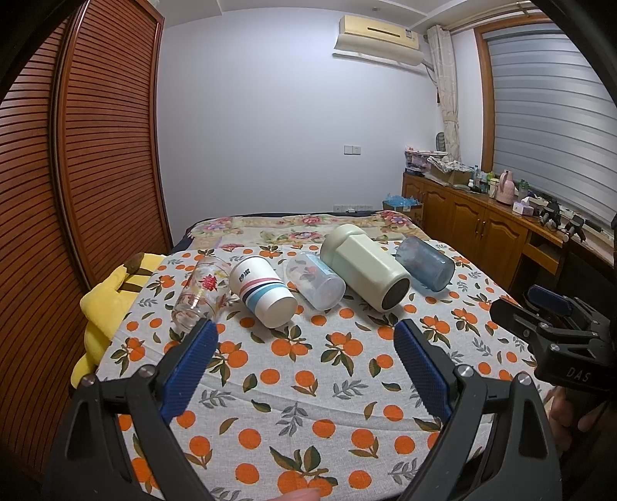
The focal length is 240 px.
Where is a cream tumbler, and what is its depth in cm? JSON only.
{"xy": [366, 266], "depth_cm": 31.1}
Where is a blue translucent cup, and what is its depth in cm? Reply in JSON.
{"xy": [426, 262], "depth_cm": 35.6}
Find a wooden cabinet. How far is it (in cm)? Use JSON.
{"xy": [486, 230], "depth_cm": 123.2}
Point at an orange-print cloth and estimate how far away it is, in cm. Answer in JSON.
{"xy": [309, 385], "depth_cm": 21.5}
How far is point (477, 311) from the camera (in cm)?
30.5
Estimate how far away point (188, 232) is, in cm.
127.1
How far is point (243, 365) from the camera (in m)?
0.235
